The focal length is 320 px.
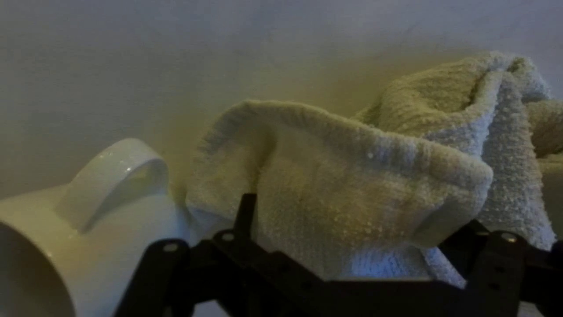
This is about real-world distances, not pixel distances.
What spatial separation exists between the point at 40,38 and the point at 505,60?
287mm

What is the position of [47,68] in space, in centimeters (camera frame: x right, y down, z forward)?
(-16.9, -6.6, 23.2)

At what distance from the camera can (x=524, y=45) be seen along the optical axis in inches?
6.38

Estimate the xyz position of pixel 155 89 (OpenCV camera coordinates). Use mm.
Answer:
(-86, -47, 216)

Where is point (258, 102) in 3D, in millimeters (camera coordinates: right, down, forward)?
(-13, -29, 159)

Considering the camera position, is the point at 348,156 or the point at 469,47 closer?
the point at 348,156

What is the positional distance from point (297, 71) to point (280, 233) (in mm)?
94

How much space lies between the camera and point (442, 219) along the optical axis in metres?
0.128

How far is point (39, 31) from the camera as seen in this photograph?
8.89 inches

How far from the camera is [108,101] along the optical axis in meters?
0.227

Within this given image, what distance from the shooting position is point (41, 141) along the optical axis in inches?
9.80

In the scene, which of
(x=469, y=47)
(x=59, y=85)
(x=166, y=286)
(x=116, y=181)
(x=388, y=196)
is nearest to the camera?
(x=166, y=286)

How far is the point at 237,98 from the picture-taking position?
20.4 cm

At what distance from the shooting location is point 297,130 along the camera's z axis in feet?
0.502

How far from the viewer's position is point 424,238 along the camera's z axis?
0.135m

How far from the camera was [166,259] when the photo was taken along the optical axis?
0.101m

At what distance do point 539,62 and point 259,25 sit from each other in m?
0.149

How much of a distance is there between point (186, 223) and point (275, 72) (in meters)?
0.118

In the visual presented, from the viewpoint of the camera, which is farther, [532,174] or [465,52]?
[465,52]

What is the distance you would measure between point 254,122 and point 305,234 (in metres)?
0.063

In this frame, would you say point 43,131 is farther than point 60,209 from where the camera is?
Yes

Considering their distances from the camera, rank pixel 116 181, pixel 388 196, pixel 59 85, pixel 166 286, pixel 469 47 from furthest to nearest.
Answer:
pixel 59 85, pixel 469 47, pixel 116 181, pixel 388 196, pixel 166 286

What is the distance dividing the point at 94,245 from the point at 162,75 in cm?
11.6
